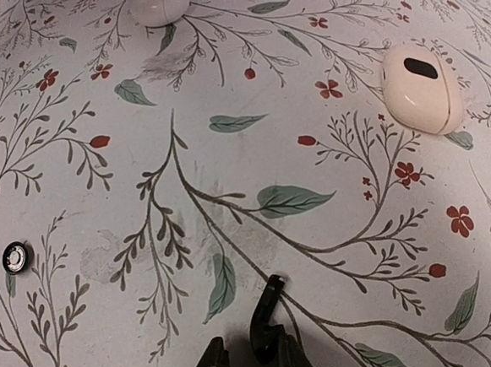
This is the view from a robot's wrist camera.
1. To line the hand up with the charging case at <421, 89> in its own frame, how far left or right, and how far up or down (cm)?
right by 7.9 cm, then up by 8.7 cm
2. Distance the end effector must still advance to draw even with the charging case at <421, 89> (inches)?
roughly 2.4 in
